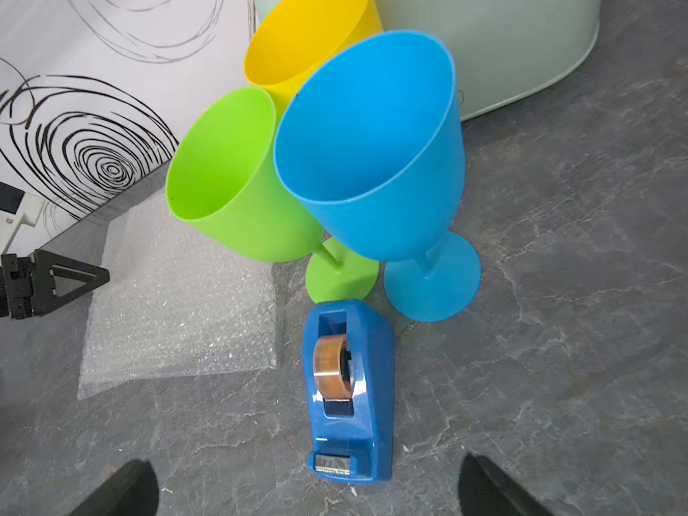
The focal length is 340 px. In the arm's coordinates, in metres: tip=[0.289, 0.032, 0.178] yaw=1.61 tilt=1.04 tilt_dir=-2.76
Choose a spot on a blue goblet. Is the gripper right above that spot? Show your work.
Blue goblet: at (383, 80)
Going straight down, the gripper lands at: (435, 474)
Error right in the picture ≈ 0.030 m (measured parallel to the ground, though from here the point appears left of the landing spot)
Error up in the picture ≈ 0.162 m
Picture right, in the arm's axes = (cos(yaw), sin(yaw)) = (cos(1.61), sin(1.61)) = (-0.039, 0.999)
Picture up, in the arm's axes = (-sin(yaw), cos(yaw)) = (-0.999, -0.039)
Move = error right × picture right + error up × picture up = 0.030 × (-0.039, 0.999) + 0.162 × (-0.999, -0.039) = (-0.163, 0.024) m
Target = tip + move = (0.289, 0.032) + (-0.163, 0.024) = (0.126, 0.056) m
Distance to move = √((-0.163)² + 0.024²) = 0.165 m
Lined up (within 0.02 m)? 0.165 ≥ 0.02, so no
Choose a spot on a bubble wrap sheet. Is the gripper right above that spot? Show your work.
Bubble wrap sheet: at (182, 311)
Going straight down, the gripper lands at: (435, 474)
Error right in the picture ≈ -0.265 m
Error up in the picture ≈ 0.157 m
Picture right, in the arm's axes = (cos(yaw), sin(yaw)) = (cos(1.61), sin(1.61)) = (-0.039, 0.999)
Picture up, in the arm's axes = (-sin(yaw), cos(yaw)) = (-0.999, -0.039)
Move = error right × picture right + error up × picture up = -0.265 × (-0.039, 0.999) + 0.157 × (-0.999, -0.039) = (-0.147, -0.271) m
Target = tip + move = (0.289, 0.032) + (-0.147, -0.271) = (0.142, -0.239) m
Distance to move = √((-0.147)² + (-0.271)²) = 0.308 m
Lined up (within 0.02 m)? 0.308 ≥ 0.02, so no
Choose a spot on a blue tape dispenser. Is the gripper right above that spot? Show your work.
Blue tape dispenser: at (349, 339)
Going straight down, the gripper lands at: (435, 474)
Error right in the picture ≈ -0.036 m
Error up in the picture ≈ 0.077 m
Picture right, in the arm's axes = (cos(yaw), sin(yaw)) = (cos(1.61), sin(1.61)) = (-0.039, 0.999)
Picture up, in the arm's axes = (-sin(yaw), cos(yaw)) = (-0.999, -0.039)
Move = error right × picture right + error up × picture up = -0.036 × (-0.039, 0.999) + 0.077 × (-0.999, -0.039) = (-0.076, -0.039) m
Target = tip + move = (0.289, 0.032) + (-0.076, -0.039) = (0.213, -0.007) m
Distance to move = √((-0.076)² + (-0.039)²) = 0.085 m
Lined up (within 0.02 m)? 0.085 ≥ 0.02, so no
